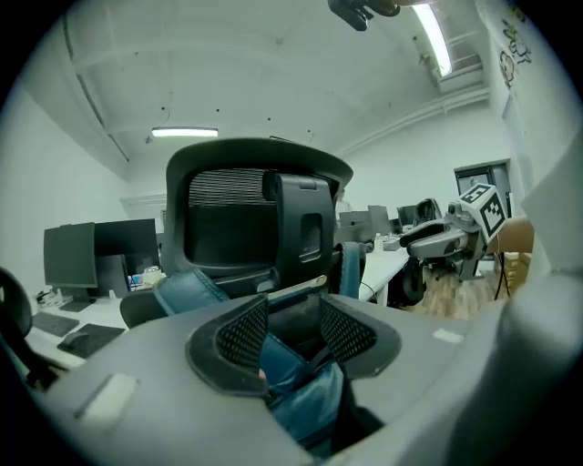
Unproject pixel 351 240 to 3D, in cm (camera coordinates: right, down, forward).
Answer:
(54.5, 9.2, 123.1)

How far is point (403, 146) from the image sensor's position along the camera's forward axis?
2131 mm

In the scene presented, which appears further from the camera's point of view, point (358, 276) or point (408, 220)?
point (408, 220)

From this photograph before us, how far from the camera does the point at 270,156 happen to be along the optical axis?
0.135m

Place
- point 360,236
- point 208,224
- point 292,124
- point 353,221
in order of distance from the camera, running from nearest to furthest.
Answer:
point 208,224, point 360,236, point 353,221, point 292,124

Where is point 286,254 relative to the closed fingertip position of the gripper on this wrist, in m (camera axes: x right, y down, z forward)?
(-0.015, -0.030, 0.027)

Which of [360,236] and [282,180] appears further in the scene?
[360,236]

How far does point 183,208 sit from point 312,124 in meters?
3.465

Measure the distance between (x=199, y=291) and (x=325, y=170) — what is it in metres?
0.219

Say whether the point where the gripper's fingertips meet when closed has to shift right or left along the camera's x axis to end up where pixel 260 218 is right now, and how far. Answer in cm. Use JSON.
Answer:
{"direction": "left", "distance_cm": 5.4}

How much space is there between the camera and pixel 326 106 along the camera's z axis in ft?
6.954

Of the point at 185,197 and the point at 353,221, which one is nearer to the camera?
the point at 185,197

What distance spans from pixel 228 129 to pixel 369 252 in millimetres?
3367

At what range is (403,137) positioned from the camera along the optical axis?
2073 millimetres

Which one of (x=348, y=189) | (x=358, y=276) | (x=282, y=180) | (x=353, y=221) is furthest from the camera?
(x=348, y=189)

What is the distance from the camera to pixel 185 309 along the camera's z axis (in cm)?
11.5

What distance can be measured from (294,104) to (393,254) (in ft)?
9.556

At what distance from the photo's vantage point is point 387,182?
8.415ft

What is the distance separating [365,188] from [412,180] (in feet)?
3.477

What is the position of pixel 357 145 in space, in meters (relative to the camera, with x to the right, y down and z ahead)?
(1.560, -2.086, 2.836)

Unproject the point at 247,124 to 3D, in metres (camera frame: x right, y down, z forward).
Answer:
(-0.956, -2.237, 2.367)

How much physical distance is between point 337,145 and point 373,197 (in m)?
1.784

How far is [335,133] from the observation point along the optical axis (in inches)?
115.12

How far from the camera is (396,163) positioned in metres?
2.322

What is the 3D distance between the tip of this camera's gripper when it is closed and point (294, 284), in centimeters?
4.3

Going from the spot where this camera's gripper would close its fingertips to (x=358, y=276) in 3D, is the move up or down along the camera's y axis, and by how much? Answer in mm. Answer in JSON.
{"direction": "down", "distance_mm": 37}

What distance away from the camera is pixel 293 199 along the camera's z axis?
13.4 centimetres
